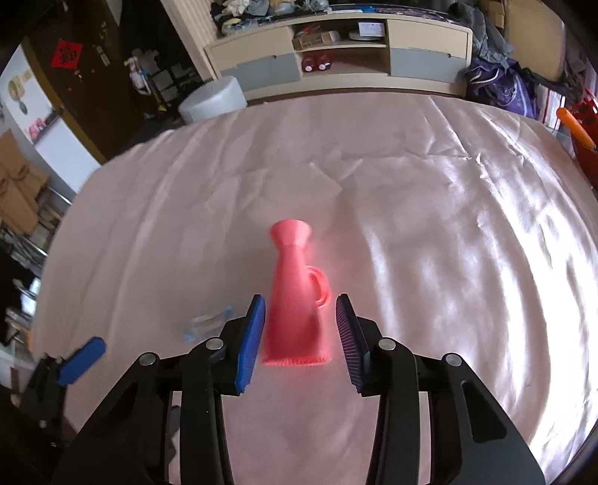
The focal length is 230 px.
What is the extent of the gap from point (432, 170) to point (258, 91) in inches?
52.22

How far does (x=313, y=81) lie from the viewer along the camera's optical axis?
1060 mm

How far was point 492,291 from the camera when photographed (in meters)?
0.115

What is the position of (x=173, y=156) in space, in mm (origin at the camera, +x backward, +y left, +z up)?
(-280, 180, 129)

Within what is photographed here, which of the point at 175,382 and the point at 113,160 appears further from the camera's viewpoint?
the point at 113,160

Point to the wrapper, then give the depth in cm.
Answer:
(209, 323), 15.1 cm

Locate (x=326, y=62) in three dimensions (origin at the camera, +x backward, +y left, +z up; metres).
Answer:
(-1.024, -0.166, 1.070)

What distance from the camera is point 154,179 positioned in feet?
0.868

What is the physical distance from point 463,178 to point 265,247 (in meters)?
0.186

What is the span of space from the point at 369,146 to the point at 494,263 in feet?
0.513

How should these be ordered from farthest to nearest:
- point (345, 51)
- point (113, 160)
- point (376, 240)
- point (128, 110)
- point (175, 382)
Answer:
point (128, 110)
point (345, 51)
point (113, 160)
point (376, 240)
point (175, 382)

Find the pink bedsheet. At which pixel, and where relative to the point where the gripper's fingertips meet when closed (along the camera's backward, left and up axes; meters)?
[449,261], offset (-0.006, -0.103, 0.025)

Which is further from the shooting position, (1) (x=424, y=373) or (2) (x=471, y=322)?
(2) (x=471, y=322)

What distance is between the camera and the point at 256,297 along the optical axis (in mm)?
112

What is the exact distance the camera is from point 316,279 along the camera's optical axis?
0.140 m

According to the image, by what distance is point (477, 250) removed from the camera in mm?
132

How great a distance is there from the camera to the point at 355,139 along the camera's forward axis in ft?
0.699

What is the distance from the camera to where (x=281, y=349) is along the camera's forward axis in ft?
0.349

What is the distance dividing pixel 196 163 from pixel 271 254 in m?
0.175

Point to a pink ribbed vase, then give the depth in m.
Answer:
[295, 295], 0.120 m
